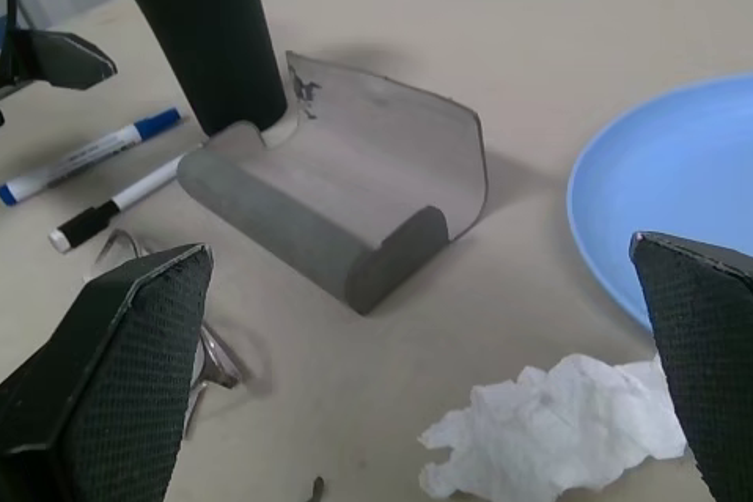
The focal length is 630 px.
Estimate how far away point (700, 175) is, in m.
0.27
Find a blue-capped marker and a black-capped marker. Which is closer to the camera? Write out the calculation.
Blue-capped marker: pixel (90, 158), depth ≈ 42.7 cm
Black-capped marker: pixel (120, 205), depth ≈ 36.7 cm
Comparison: 36.7 < 42.7
Answer: black-capped marker
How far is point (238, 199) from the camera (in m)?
0.31
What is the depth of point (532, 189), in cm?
29.6
